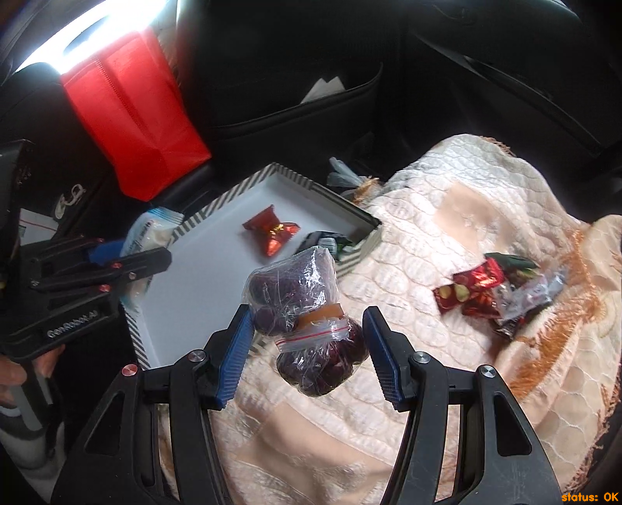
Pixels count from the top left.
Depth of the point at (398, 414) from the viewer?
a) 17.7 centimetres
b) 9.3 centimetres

a

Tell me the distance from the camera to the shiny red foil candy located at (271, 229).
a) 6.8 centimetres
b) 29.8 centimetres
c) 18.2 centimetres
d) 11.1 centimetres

b

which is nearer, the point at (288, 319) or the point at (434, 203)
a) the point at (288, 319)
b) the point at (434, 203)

a

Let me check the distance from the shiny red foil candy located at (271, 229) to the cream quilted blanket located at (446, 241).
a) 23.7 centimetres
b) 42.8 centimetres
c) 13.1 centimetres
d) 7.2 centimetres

a

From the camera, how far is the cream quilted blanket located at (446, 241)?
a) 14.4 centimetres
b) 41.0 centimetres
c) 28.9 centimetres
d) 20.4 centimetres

c

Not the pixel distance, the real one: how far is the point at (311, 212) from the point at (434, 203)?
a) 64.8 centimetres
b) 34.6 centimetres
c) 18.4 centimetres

c

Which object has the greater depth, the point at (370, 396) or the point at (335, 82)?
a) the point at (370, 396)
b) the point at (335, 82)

b

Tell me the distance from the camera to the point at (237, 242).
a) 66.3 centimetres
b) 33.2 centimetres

b

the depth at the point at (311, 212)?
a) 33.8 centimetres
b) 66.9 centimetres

a

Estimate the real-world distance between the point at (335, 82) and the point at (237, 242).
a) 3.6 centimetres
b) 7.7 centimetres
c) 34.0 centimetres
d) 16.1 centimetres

c

